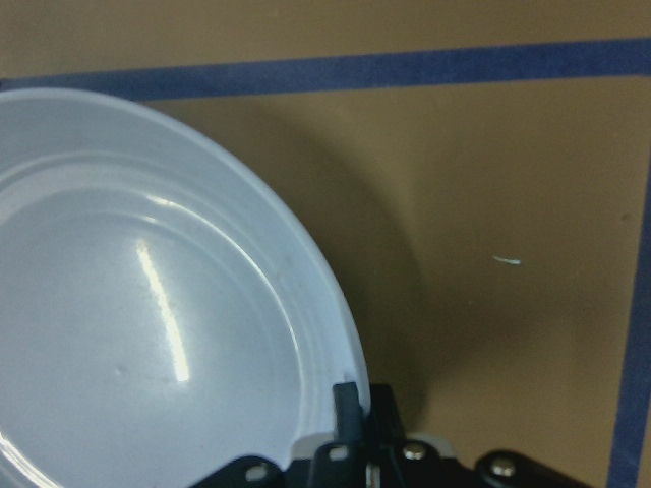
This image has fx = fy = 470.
When the spot at pixel <239, 124> and the spot at pixel <93, 409> are compared by distance to the camera, the closer is the spot at pixel <239, 124>.
Relative to the camera, the spot at pixel <159, 80> sits at a depth of 6.1in.
With the spot at pixel <253, 189> set to zero depth, the spot at pixel <13, 350> sits at 1.6in.
Looking through the camera, the spot at pixel <631, 202> is about 5.6in away.
The picture puts the spot at pixel <308, 394> at a depth of 6.5in.
In the real scene, the spot at pixel <13, 350> and the spot at pixel <93, 409> are separated by 1.5in, point to point.
The real-world distance between the spot at pixel <631, 202> and the spot at pixel <239, 124> is approximately 4.8in.
